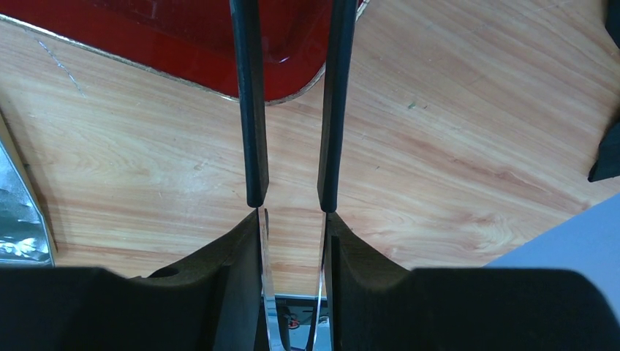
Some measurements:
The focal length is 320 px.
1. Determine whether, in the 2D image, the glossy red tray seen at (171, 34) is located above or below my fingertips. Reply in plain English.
In the 2D image, the glossy red tray seen at (171, 34) is above the fingertips.
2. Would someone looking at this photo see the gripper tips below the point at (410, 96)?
Yes.
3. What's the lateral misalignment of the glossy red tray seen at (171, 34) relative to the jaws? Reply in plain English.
2.1 inches to the left.
